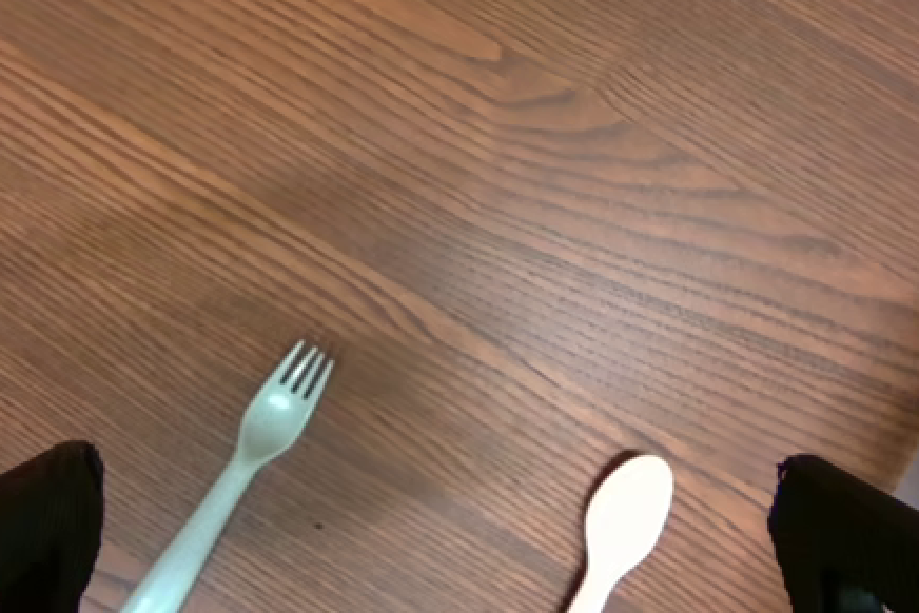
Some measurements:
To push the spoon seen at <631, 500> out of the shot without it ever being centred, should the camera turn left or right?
left
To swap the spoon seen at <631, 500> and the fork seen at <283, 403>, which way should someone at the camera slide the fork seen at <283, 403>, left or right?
right
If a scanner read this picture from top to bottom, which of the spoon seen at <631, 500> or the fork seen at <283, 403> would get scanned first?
the fork
